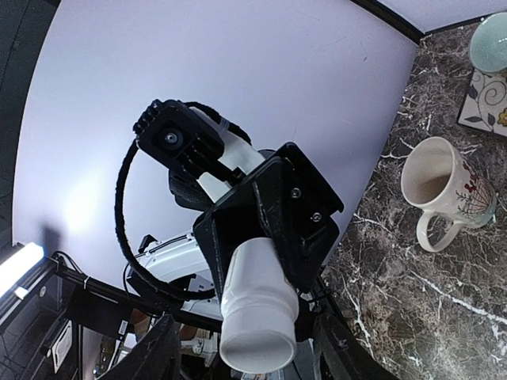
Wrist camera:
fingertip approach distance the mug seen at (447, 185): 16.0 centimeters
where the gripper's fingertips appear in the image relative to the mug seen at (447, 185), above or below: below
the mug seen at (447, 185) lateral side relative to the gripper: right
